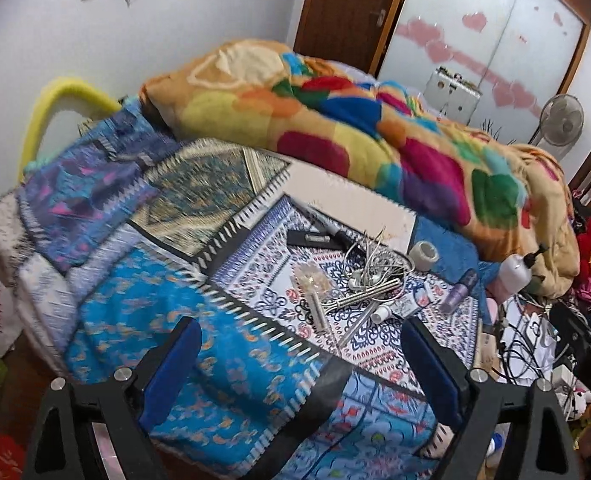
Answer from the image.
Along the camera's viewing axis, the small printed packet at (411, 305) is 0.280 m out.
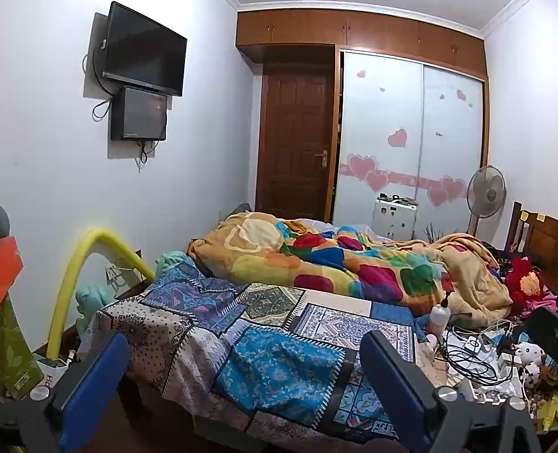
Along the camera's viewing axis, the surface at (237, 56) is 2.618 m out.
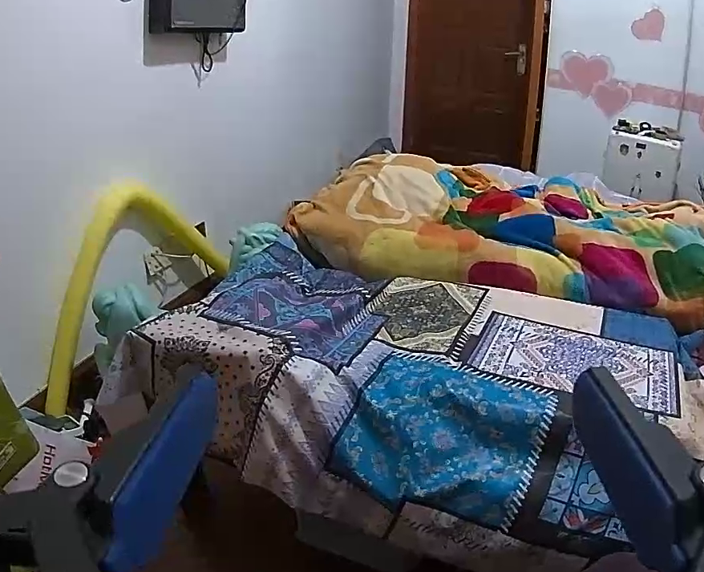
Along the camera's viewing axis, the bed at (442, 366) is 0.708 m out.
